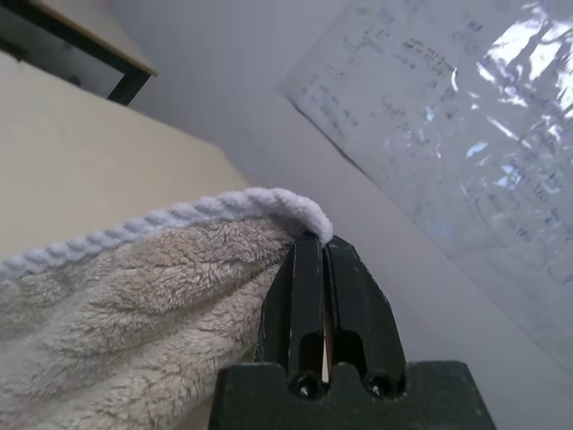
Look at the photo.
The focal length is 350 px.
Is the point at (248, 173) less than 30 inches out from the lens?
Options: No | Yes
No
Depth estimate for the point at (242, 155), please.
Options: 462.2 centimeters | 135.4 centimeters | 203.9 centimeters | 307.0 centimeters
135.4 centimeters
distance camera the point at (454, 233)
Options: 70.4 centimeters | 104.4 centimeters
104.4 centimeters
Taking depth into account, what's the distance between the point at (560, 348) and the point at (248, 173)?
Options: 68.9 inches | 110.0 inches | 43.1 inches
43.1 inches
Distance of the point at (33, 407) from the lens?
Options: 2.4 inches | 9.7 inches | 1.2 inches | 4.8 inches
4.8 inches
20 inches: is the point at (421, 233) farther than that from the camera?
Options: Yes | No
Yes
